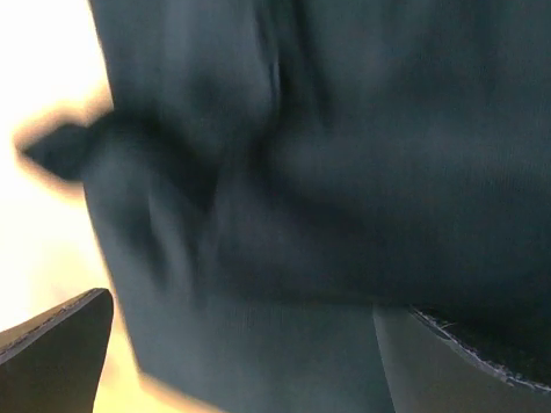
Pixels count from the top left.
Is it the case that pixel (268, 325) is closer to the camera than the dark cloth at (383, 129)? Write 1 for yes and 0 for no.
0
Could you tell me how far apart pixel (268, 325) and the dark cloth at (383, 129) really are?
9.3 centimeters
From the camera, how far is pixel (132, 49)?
19.8 centimeters
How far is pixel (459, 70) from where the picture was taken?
13.1 centimeters
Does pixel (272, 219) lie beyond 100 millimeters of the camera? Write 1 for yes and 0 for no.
1
